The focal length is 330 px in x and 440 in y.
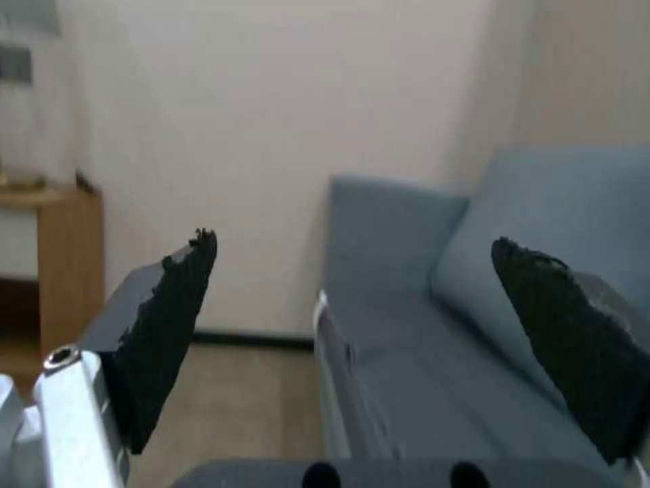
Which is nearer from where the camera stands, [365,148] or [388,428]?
[388,428]

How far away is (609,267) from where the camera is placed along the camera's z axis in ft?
2.137

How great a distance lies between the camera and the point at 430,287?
1.193 metres

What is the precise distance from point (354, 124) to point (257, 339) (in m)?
0.762

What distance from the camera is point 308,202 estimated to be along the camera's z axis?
1.310 m

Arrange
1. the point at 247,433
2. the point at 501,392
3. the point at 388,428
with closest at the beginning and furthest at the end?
the point at 388,428
the point at 501,392
the point at 247,433

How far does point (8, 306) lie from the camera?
3.816 feet

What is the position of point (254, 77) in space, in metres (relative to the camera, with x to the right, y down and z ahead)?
(-0.269, -0.470, 1.222)

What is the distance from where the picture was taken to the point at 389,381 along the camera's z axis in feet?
2.109

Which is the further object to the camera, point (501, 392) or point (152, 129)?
point (152, 129)

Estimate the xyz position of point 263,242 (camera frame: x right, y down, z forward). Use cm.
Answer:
(-25.2, -1.0, 130.7)

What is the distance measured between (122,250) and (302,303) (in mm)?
706

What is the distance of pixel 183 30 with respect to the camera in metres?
1.170

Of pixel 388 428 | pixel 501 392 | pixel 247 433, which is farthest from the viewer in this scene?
pixel 247 433

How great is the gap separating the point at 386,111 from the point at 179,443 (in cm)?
110.5

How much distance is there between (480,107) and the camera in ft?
4.409

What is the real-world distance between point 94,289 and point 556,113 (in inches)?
68.59

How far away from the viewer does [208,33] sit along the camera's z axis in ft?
3.876

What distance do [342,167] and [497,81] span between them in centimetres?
69.4

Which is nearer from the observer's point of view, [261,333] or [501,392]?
[501,392]

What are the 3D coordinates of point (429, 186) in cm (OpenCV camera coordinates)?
(42.3, -18.4, 135.0)

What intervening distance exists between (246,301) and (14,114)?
93.4 cm

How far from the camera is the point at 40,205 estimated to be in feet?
2.888
